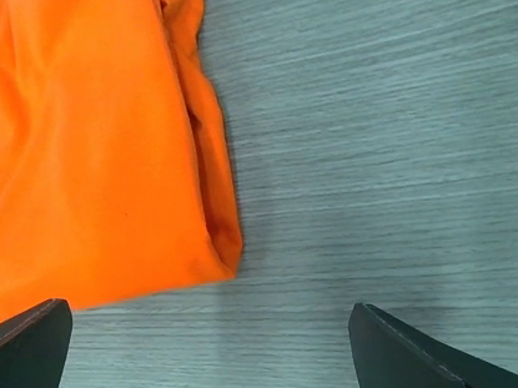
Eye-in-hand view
State the distance between the gripper fingertips and the strongly saturated orange t-shirt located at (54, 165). Roughly is fine.
145 mm

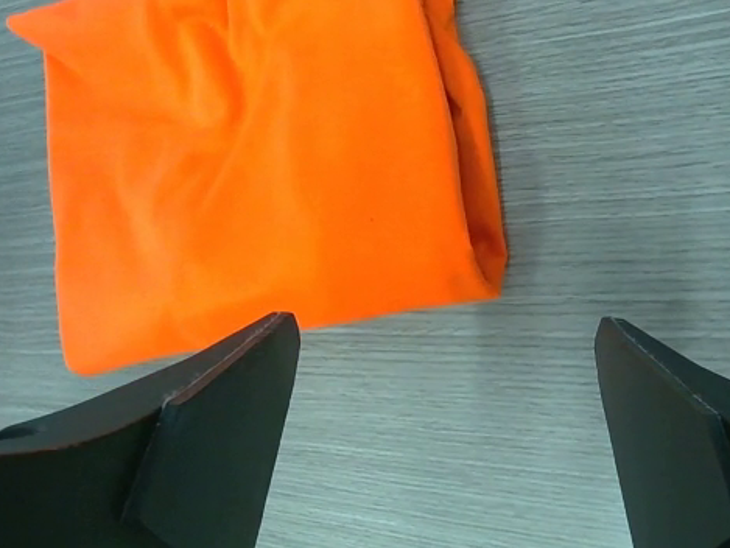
State the distance between the gripper fingertips and the strongly saturated orange t-shirt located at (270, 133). Roughly is fine.
158 mm

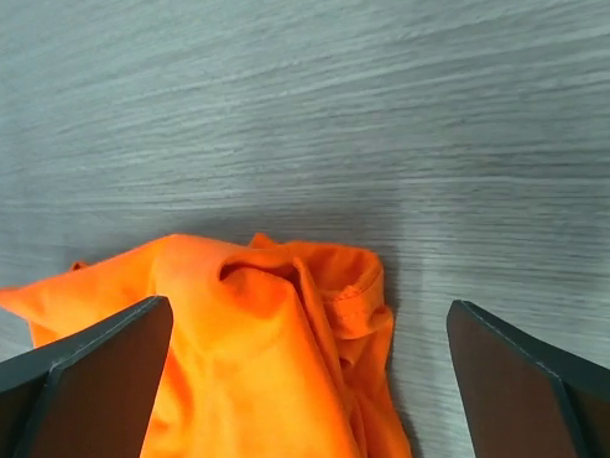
State the distance between the gripper fingertips and the strongly saturated orange t-shirt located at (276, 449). Roughly is fine.
83 mm

